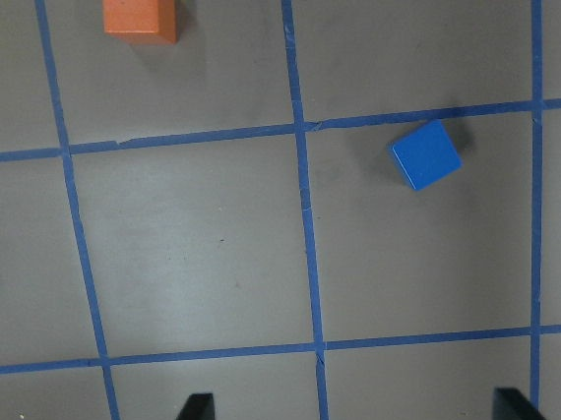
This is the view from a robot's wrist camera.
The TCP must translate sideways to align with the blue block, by 8.7 centimetres to the right.
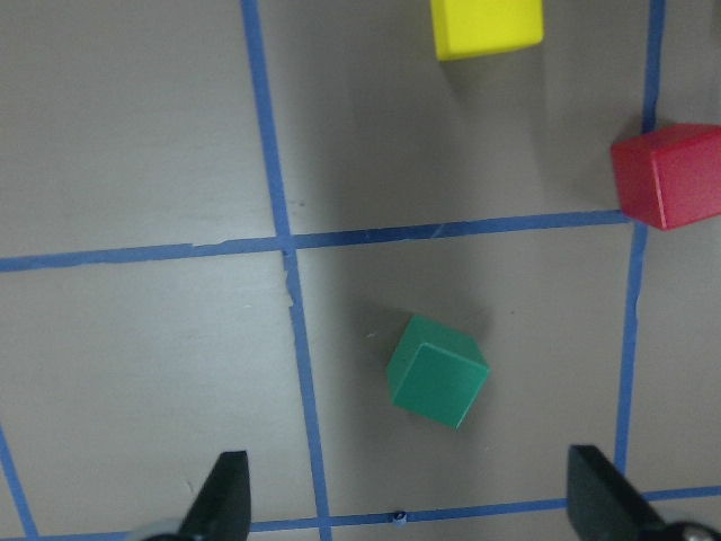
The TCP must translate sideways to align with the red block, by 15.9 centimetres to the right.
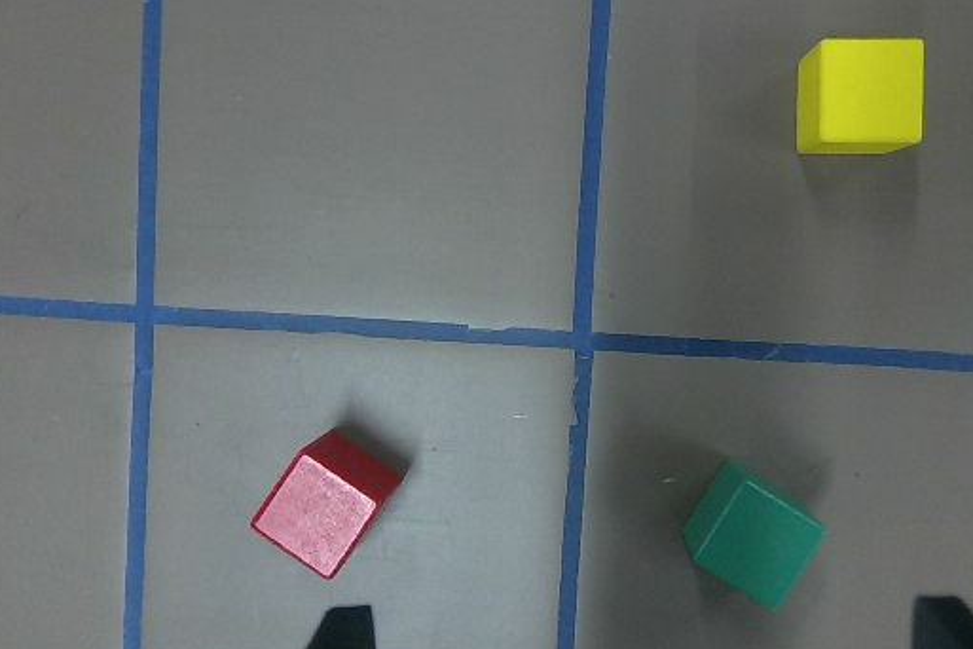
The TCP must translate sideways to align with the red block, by 12.9 centimetres to the left.
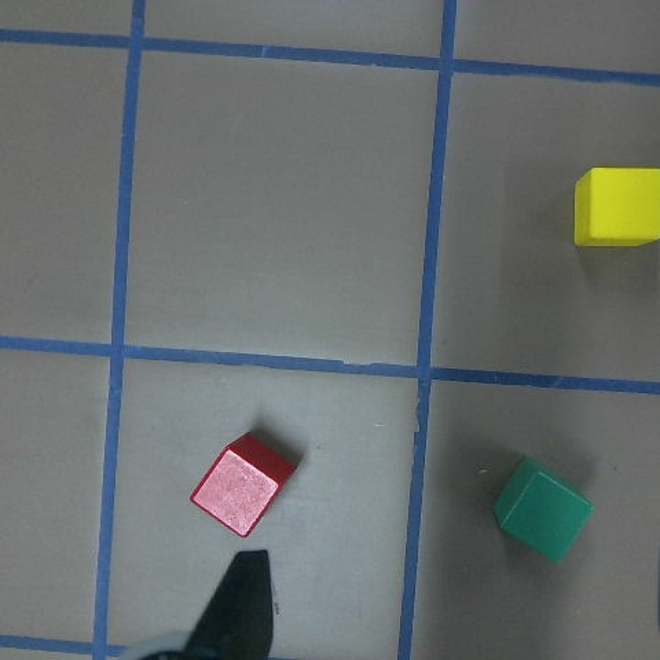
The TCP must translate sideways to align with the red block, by 12.9 centimetres to the left.
